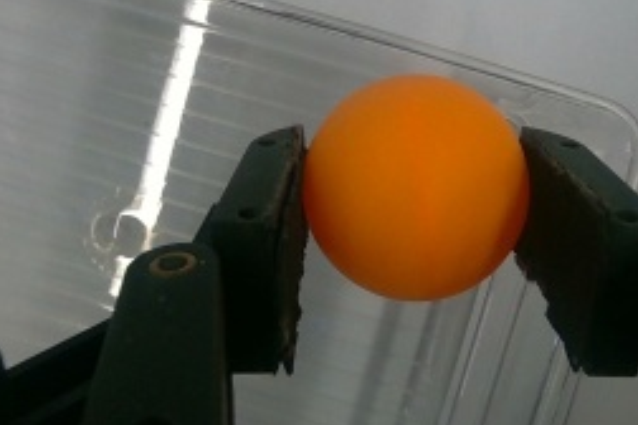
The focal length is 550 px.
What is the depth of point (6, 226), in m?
0.202
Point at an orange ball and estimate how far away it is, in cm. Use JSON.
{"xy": [413, 160], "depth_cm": 7.9}
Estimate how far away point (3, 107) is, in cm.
19.8
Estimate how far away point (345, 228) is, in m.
0.081
